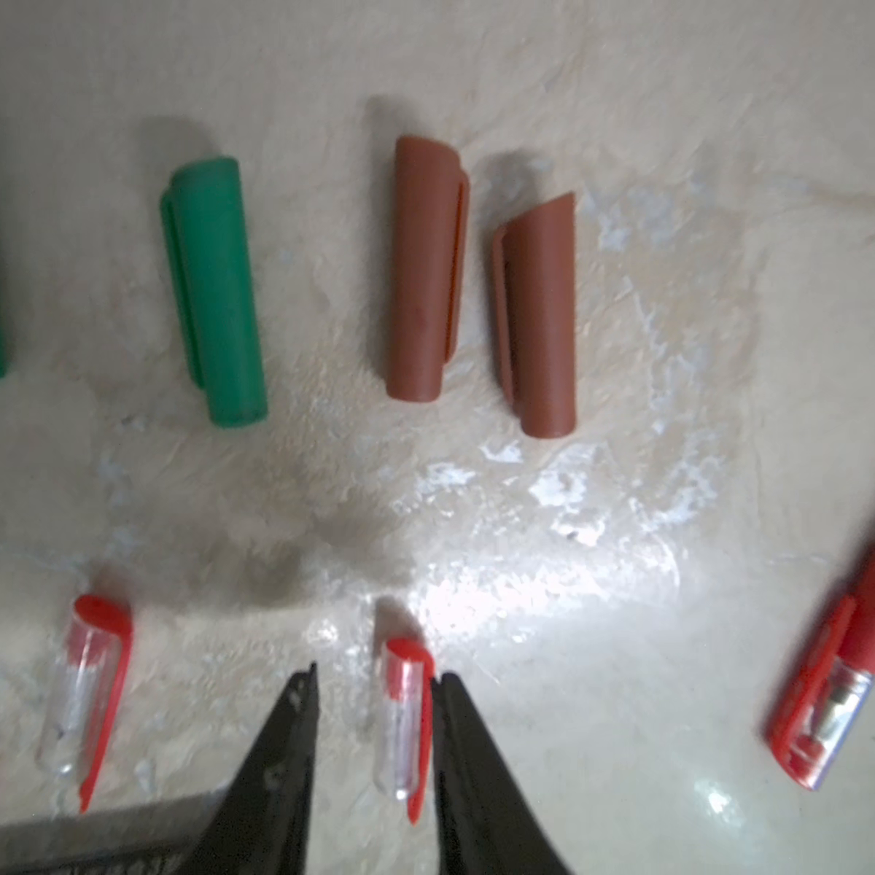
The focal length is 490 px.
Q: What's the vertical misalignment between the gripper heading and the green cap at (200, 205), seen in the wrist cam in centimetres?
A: up: 8.2 centimeters
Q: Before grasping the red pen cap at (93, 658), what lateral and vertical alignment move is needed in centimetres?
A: left: 6.0 centimeters, up: 0.1 centimeters
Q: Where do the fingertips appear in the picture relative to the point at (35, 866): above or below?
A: above
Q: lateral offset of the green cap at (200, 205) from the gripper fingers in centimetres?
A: left: 2.9 centimeters
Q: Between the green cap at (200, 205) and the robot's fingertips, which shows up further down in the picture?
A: the robot's fingertips
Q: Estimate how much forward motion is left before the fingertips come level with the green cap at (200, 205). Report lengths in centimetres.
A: 2.3 centimeters
